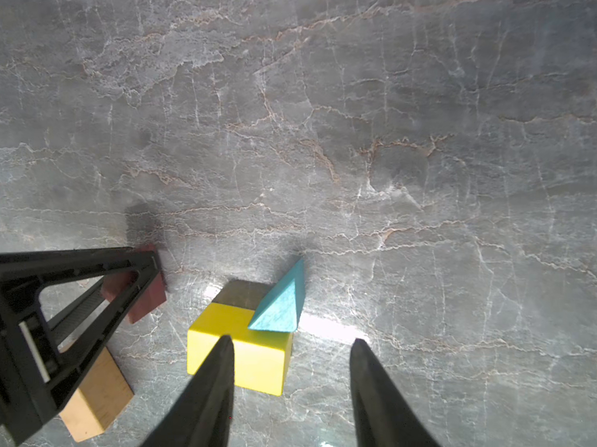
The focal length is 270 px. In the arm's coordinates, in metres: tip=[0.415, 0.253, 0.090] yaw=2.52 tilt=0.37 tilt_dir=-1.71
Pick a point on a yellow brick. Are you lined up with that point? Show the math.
Yellow brick: at (263, 348)
Spot straight below the gripper: (310, 269)
Gap right in the image ≈ -0.024 m
Gap up in the image ≈ -0.035 m
Image right, in the arm's axes = (cos(yaw), sin(yaw)) = (cos(2.52), sin(2.52)) = (-0.813, 0.582)
Image up, in the arm's axes = (-sin(yaw), cos(yaw)) = (-0.582, -0.813)
Move = gap right * image right + gap up * image up = -0.024 * (-0.813, 0.582) + (-0.035) * (-0.582, -0.813) = (0.040, 0.014) m
Goal = tip + move = (0.415, 0.253) + (0.040, 0.014) = (0.455, 0.267) m
Length of the move = sqrt(0.040^2 + 0.014^2) = 0.042 m
Lined up (within 0.02 m)? 0.042 >= 0.02, so no
